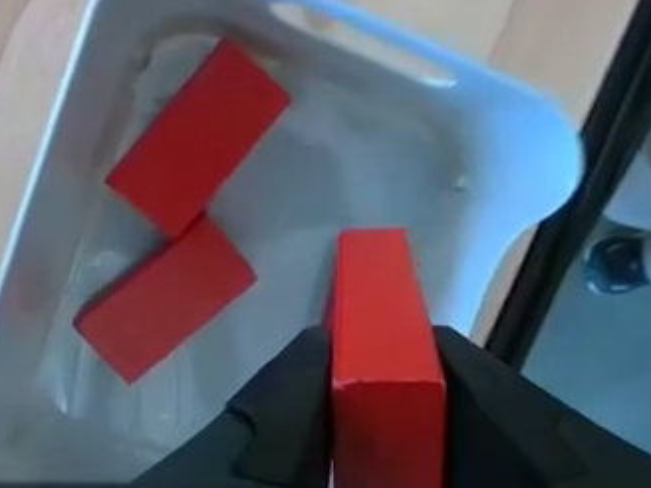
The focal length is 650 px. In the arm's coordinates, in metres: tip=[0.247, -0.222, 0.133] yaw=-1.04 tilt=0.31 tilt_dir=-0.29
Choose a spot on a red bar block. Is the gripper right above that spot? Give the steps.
Red bar block: pixel (386, 364)
Spot straight below the gripper: (269, 247)
Gap right in the picture ≈ -0.007 m (as if seen from straight overhead; perspective puts the point's pixel right of the landing spot)
Gap up in the picture ≈ 0.006 m (as if seen from straight overhead; perspective puts the point's pixel below the landing spot)
Picture right, in the arm's axes = (cos(yaw), sin(yaw)) = (cos(-1.04), sin(-1.04)) = (0.506, -0.862)
Picture up, in the arm's axes = (-sin(yaw), cos(yaw)) = (0.862, 0.506)
Move = gap right × picture right + gap up × picture up = -0.007 × (0.506, -0.862) + 0.006 × (0.862, 0.506) = (0.002, 0.009) m
Goal = tip + move = (0.247, -0.222) + (0.002, 0.009) = (0.249, -0.213) m
Length of the move = √(0.002² + 0.009²) = 0.009 m
Lined up (within 0.02 m)? 0.009 < 0.02, so yes
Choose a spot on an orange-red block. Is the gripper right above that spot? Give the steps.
Orange-red block: pixel (173, 292)
Spot straight below the gripper: (269, 247)
Gap right in the picture ≈ -0.036 m
Gap up in the picture ≈ -0.012 m
Picture right, in the arm's axes = (cos(yaw), sin(yaw)) = (cos(-1.04), sin(-1.04)) = (0.506, -0.862)
Picture up, in the arm's axes = (-sin(yaw), cos(yaw)) = (0.862, 0.506)
Move = gap right × picture right + gap up × picture up = -0.036 × (0.506, -0.862) + (-0.012) × (0.862, 0.506) = (-0.029, 0.025) m
Goal = tip + move = (0.247, -0.222) + (-0.029, 0.025) = (0.218, -0.197) m
Length of the move = √((-0.029)² + 0.025²) = 0.038 m
Lined up (within 0.02 m)? 0.038 ≥ 0.02, so no
